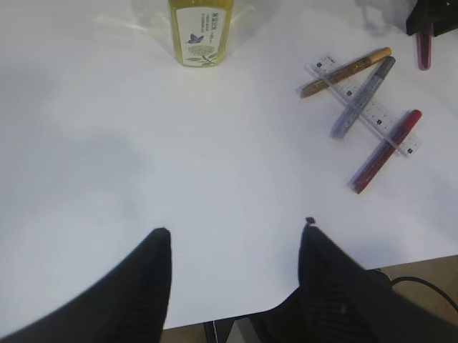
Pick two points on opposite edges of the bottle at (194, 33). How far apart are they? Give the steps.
True size: about 5.6 cm
Opposite edges: (172, 33), (227, 33)
Size in pixels = 227 - 172 = 55 px
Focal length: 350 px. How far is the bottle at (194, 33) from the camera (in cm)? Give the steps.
Distance = focal length * true size / size in pixels = 350 * 5.6 / 55 = 35.6 cm
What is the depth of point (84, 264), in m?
0.382
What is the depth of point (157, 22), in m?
0.433
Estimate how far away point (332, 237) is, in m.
0.415
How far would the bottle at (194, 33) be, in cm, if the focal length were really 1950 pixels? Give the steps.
Distance = focal length * true size / size in pixels = 1950 * 5.6 / 55 = 198.5 cm
